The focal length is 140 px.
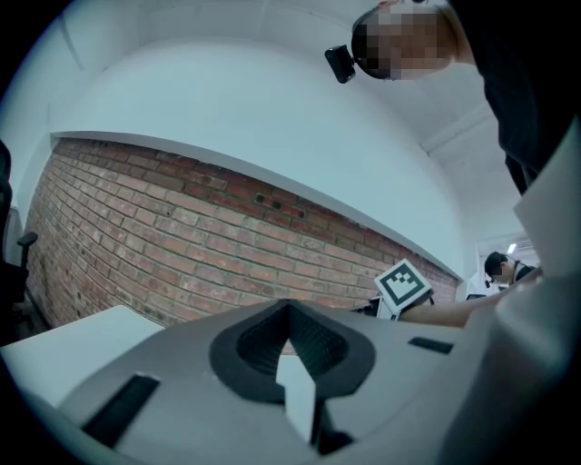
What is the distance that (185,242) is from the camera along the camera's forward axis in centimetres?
45.5

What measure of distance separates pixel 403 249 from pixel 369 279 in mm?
429

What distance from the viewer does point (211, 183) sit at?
515 millimetres

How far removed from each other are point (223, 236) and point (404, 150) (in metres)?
1.493

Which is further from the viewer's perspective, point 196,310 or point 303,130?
point 303,130

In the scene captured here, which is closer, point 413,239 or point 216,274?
point 216,274

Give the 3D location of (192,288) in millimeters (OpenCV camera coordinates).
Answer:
(-365, 208, 435)

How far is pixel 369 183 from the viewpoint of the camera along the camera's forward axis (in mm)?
595

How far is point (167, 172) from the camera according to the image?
18.15 inches

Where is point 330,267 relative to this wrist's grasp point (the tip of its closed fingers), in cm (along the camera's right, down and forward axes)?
(18.8, 10.7, 50.5)

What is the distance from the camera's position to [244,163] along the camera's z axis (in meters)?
0.436

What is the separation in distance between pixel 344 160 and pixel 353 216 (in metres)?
0.267

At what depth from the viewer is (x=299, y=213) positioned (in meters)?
0.610

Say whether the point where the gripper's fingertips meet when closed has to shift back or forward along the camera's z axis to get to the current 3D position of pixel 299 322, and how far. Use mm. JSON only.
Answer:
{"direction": "back", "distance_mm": 21}

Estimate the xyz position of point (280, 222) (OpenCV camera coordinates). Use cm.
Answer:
(-3.4, -4.4, 57.8)

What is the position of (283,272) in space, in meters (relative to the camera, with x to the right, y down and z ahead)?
(-0.021, 0.159, 0.548)

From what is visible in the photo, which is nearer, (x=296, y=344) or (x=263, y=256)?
(x=296, y=344)

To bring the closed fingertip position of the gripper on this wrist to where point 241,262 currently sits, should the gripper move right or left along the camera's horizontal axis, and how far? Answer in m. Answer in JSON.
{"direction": "left", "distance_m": 0.192}

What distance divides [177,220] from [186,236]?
79mm

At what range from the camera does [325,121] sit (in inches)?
23.05

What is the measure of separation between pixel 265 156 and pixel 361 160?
0.498m

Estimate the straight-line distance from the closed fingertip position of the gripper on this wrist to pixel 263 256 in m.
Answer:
0.441

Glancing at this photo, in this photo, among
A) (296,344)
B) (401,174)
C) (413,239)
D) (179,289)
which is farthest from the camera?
(401,174)

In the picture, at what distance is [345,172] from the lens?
55.3 cm

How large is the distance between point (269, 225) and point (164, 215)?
438 millimetres

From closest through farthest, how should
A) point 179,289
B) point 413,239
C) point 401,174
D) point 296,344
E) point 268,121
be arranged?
point 296,344, point 179,289, point 268,121, point 413,239, point 401,174

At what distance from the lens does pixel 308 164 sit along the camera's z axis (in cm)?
49.6
